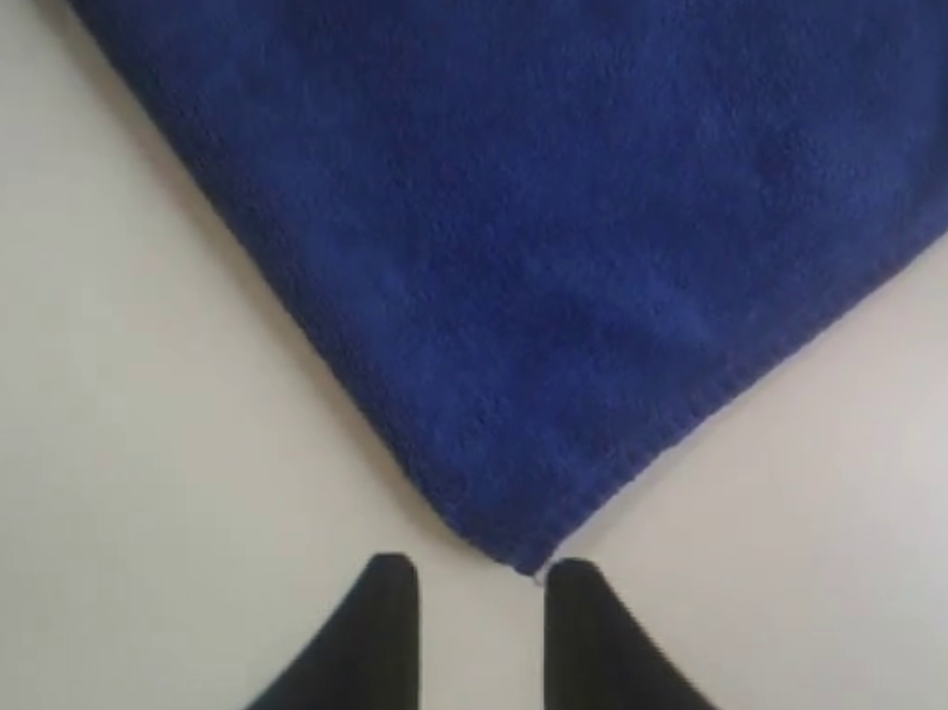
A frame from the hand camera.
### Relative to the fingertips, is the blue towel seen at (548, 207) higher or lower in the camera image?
higher

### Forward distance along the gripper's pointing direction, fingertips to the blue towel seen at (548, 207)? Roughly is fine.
104 millimeters

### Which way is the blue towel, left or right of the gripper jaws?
right

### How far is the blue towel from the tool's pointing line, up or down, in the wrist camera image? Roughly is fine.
up: 37 millimeters

